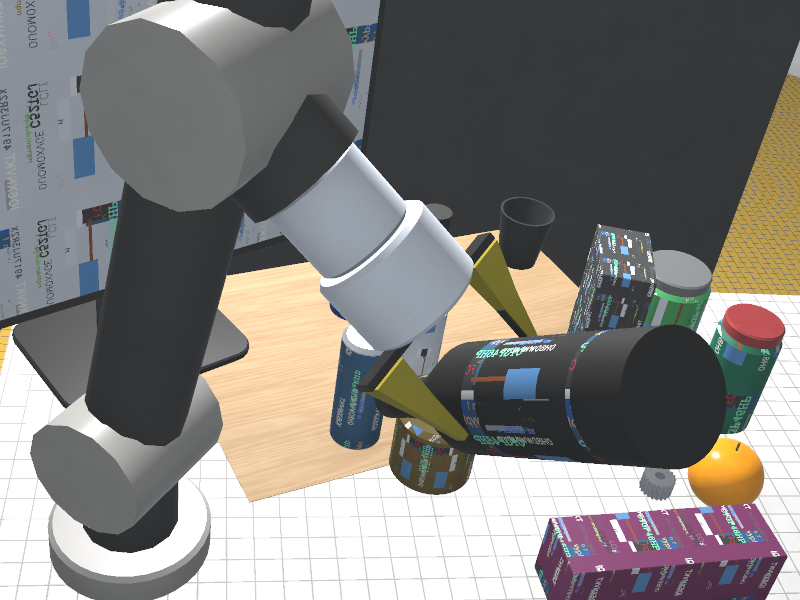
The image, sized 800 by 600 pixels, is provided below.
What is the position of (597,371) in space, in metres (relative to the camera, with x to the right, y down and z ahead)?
(0.104, 0.038, 0.565)

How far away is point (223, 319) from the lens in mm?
1242

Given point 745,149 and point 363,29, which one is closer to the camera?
point 363,29

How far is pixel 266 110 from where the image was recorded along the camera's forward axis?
563 millimetres

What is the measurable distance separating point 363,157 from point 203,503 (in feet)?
1.54

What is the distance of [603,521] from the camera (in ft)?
3.23

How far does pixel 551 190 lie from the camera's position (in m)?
1.70

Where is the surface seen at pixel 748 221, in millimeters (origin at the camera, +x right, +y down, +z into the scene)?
(946, -213, 2918)

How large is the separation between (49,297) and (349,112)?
0.39 meters

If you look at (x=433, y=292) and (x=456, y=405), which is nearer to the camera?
(x=433, y=292)

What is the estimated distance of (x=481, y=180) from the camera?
1.67m

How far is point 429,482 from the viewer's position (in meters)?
1.06

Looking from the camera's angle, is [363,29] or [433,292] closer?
[433,292]

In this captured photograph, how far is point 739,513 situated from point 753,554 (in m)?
0.05

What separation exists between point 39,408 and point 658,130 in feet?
3.35

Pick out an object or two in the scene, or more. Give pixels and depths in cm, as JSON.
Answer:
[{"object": "cup", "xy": [522, 236], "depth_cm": 139.0}, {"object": "can", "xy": [350, 404], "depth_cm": 107.3}]

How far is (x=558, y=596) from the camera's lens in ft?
3.16

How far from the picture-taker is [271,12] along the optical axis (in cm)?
57.5
